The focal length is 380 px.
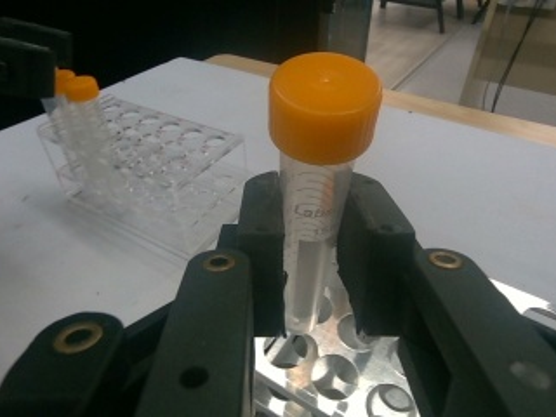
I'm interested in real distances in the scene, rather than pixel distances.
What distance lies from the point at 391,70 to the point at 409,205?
8.039 feet

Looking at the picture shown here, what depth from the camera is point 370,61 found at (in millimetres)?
2649

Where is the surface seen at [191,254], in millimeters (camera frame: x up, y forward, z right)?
(-35, 292, -66)

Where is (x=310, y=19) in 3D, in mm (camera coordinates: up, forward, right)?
(757, 1509, 129)

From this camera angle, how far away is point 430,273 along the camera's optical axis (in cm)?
6.9

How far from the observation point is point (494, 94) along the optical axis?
1469mm

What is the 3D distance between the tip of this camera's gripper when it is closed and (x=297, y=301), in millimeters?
24

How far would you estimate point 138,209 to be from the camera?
0.309 meters

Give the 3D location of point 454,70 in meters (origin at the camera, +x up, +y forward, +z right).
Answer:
(0.931, 2.517, 1.188)

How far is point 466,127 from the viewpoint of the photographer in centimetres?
45.1

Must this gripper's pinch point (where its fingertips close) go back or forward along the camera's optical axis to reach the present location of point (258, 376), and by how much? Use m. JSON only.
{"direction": "forward", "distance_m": 0.041}

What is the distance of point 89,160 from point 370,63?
2628 mm

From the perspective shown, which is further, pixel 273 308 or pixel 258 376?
pixel 258 376

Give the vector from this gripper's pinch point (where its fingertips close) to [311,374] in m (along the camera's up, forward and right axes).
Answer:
(-0.060, 0.038, 0.003)

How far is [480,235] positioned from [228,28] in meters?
1.199

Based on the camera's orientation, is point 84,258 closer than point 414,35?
Yes

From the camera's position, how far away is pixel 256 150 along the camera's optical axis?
418mm

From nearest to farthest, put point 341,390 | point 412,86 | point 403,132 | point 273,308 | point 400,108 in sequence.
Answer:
1. point 273,308
2. point 341,390
3. point 403,132
4. point 400,108
5. point 412,86

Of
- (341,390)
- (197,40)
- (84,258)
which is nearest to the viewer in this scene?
(341,390)

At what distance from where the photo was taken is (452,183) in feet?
1.204

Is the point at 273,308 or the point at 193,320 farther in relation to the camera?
the point at 273,308

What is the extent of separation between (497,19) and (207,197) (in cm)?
149.0

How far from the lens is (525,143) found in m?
0.422

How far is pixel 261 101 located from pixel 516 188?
320mm

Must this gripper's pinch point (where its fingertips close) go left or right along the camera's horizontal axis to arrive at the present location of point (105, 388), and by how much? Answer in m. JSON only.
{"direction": "left", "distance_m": 0.034}

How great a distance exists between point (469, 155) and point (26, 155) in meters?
0.484

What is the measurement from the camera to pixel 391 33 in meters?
3.160
